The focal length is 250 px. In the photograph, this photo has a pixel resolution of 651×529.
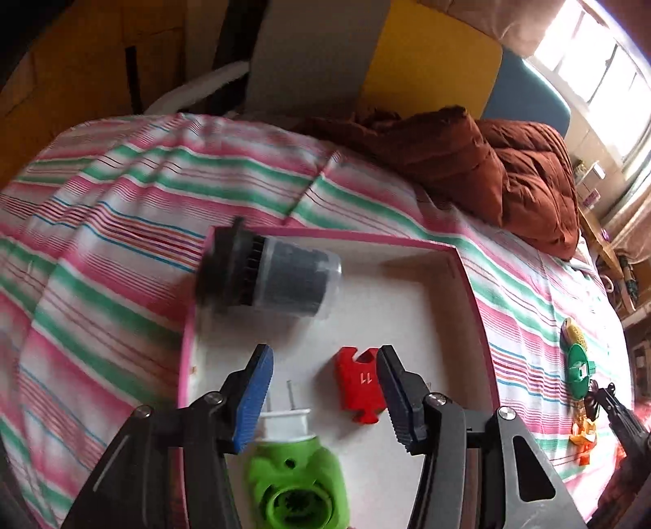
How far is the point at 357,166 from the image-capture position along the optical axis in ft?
0.861

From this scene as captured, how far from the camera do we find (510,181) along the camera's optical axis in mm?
268

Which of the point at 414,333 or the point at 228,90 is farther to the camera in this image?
the point at 228,90

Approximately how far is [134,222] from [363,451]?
0.260m

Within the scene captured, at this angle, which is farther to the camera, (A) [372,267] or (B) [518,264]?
(B) [518,264]

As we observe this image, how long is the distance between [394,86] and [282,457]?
0.847m

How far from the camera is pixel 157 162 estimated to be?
0.218 metres

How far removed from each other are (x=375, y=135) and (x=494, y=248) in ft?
0.652

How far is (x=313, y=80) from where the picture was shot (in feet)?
1.921

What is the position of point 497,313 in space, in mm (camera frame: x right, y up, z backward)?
(171, -29, -201)

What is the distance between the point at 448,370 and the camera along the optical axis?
162 millimetres

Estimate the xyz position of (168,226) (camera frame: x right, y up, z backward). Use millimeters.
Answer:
(-133, 50, -182)

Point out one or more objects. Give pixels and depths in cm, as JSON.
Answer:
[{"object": "dark cylindrical filter", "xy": [280, 276], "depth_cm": 12.7}, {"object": "pink-rimmed white tray", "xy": [407, 298], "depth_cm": 18.5}]

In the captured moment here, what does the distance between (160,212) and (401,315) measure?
8.91 inches

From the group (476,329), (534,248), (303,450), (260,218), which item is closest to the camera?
(303,450)

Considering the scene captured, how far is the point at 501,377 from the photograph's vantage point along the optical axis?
0.550 ft

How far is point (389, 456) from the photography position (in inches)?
4.99

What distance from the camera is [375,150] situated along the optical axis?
0.849 ft
